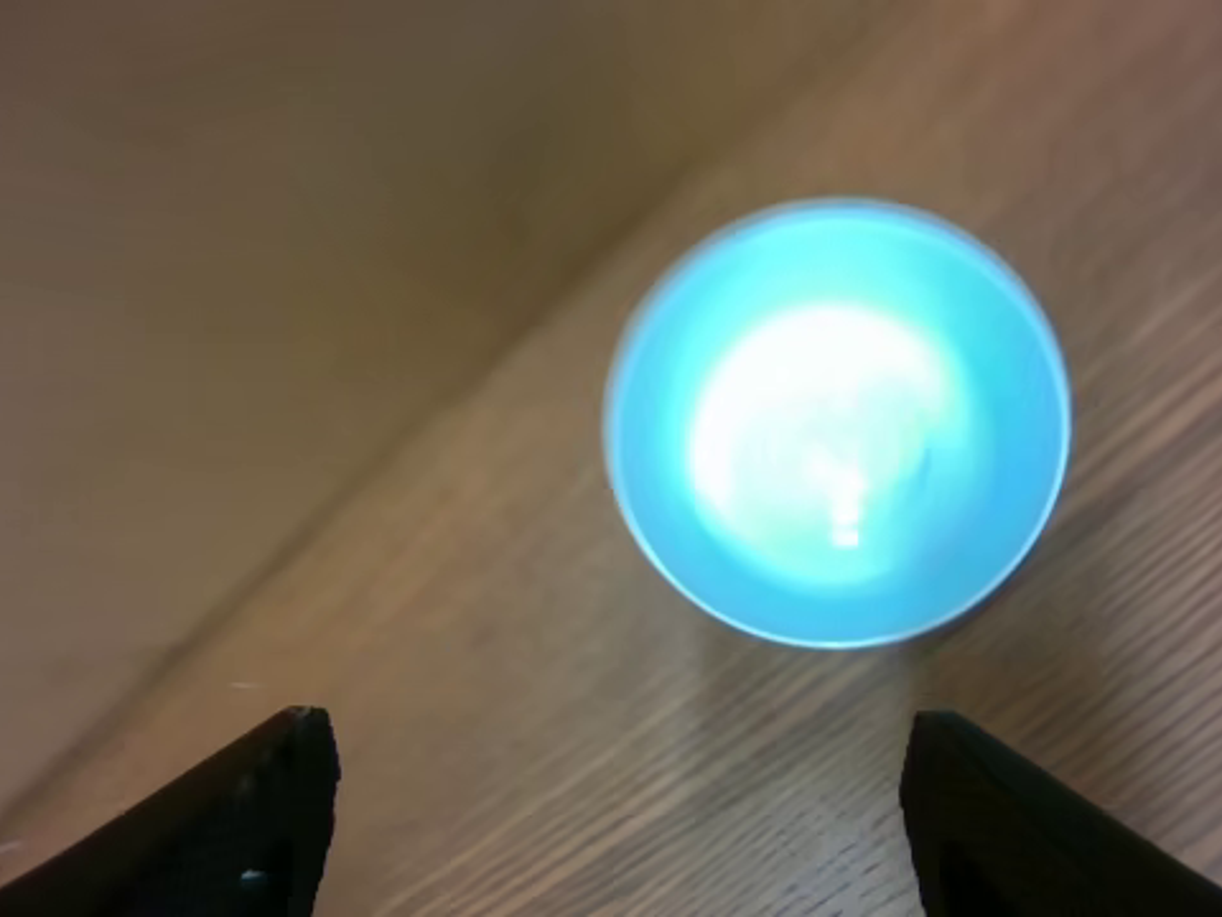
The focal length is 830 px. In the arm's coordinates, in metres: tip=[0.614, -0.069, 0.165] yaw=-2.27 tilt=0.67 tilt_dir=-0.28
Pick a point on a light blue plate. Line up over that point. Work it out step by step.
Light blue plate: pixel (836, 411)
Going straight down, the gripper lands at: (776, 659)
Offset right in the image ~ 0.021 m
Offset up in the image ~ 0.078 m
Image right, in the arm's axes = (cos(yaw), sin(yaw)) = (cos(-2.27), sin(-2.27)) = (-0.644, -0.765)
Image up, in the arm's axes = (-sin(yaw), cos(yaw)) = (0.765, -0.644)
Move = offset right * image right + offset up * image up = 0.021 * (-0.644, -0.765) + 0.078 * (0.765, -0.644) = (0.046, -0.066) m
Goal = tip + move = (0.614, -0.069) + (0.046, -0.066) = (0.660, -0.135) m
Length of the move = sqrt(0.046**2 + (-0.066)**2) = 0.080 m
Lined up before the move (within 0.02 m)? 0.080 >= 0.02, so no
